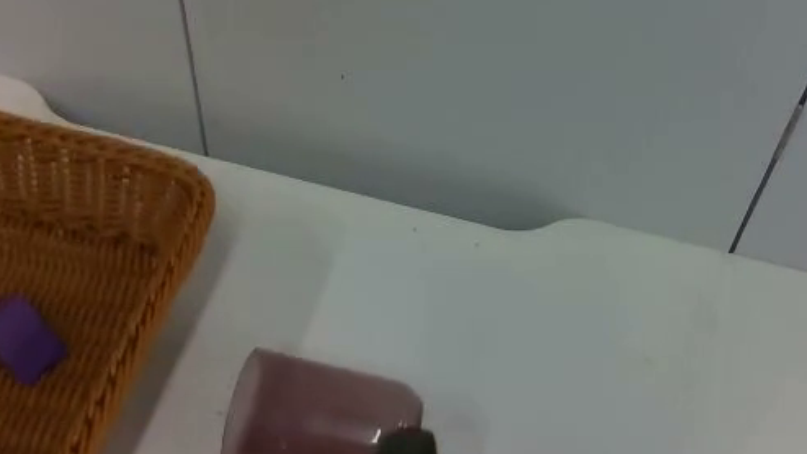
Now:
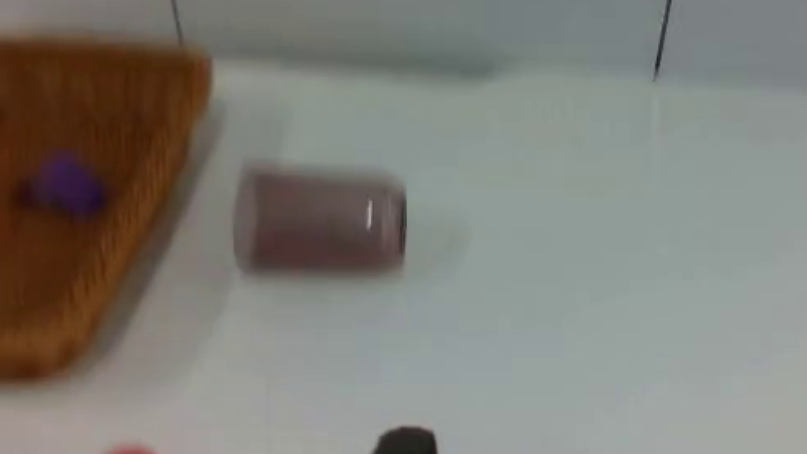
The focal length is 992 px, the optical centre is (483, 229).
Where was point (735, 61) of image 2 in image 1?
[795, 333]
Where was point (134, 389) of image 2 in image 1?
out of view
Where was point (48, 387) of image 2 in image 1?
out of view
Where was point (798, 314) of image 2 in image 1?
out of view
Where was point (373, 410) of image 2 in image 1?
out of view
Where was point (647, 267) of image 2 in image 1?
out of view
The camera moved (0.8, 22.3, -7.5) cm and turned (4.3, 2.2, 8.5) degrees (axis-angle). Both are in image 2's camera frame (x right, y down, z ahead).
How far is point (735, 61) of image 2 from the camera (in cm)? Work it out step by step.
Match in image 1: (795, 333)
Lens distortion: small
Without the rotation = (795, 333) rotated by (-4.3, -2.2, -8.5) degrees = (774, 363)
Parallax in y = 363 − 61 = 302 px
Pixels from centre = 363 − 229 = 134 px
Depth = (focal length × move down − pixels from centre × move ahead) ÷ parallax = (992 × 22.3 − 134 × (-7.5)) ÷ 302 = (22121.6 − (-1005)) ÷ 302 = 23126.6 ÷ 302 = 76.6 cm
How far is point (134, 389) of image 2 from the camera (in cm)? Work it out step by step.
Match in image 1: out of view, so can't triangulate
Depth by eye ≈ 50.5 cm
